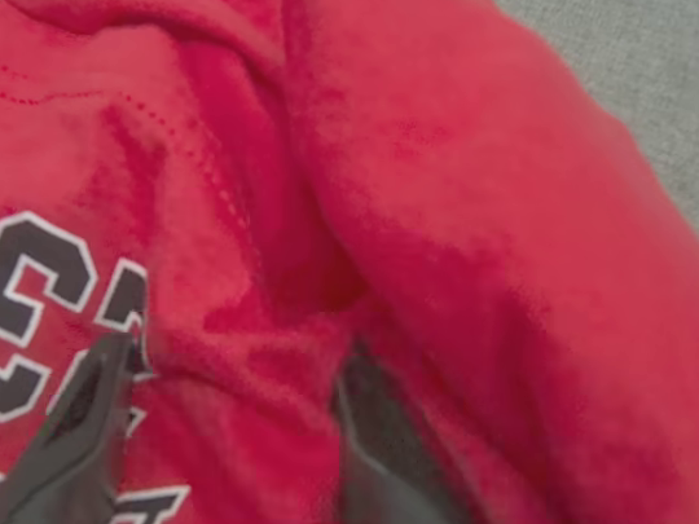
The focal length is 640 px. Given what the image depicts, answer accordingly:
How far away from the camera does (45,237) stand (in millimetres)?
89

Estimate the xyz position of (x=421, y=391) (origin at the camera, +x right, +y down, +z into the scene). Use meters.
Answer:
(0.010, 0.018, 0.092)

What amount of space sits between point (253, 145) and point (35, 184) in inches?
1.36

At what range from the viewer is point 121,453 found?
84 millimetres

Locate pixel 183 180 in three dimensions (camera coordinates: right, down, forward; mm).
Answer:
(-25, -12, 95)

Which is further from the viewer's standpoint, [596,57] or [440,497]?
[596,57]

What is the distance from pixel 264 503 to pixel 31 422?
0.035m

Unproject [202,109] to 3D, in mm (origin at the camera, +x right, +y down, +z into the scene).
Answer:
(-24, -25, 103)

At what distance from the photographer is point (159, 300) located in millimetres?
87

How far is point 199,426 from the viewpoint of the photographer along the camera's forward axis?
0.285 feet

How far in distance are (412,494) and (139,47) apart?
81 mm

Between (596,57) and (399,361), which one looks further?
(596,57)

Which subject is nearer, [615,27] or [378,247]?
[378,247]

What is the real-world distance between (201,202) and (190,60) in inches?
1.06

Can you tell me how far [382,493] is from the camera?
7.8 cm

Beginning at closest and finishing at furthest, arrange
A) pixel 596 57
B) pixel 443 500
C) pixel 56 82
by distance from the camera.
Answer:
pixel 443 500, pixel 56 82, pixel 596 57

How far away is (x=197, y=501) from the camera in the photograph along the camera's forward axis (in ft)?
0.282

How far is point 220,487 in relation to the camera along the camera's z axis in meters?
0.086

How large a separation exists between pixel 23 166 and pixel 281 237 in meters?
0.042

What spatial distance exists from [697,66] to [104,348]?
5.89 inches

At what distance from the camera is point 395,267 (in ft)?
0.262

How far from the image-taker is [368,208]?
0.261 ft

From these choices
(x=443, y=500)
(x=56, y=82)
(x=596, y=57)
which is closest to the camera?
(x=443, y=500)
